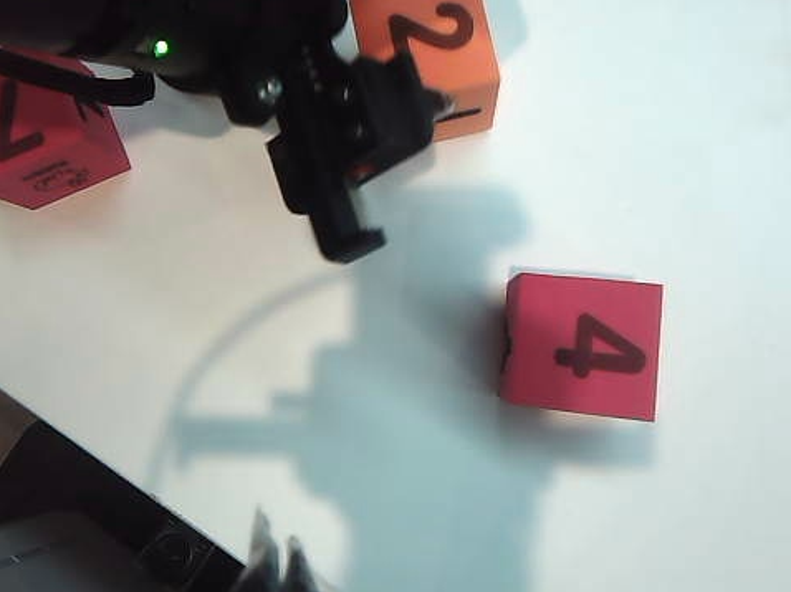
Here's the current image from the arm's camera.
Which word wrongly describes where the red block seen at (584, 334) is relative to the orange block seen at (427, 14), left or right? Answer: left
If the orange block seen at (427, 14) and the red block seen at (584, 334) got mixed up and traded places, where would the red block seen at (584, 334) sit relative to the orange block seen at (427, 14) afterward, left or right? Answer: left
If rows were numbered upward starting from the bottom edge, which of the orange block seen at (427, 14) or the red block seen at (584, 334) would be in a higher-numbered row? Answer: the orange block
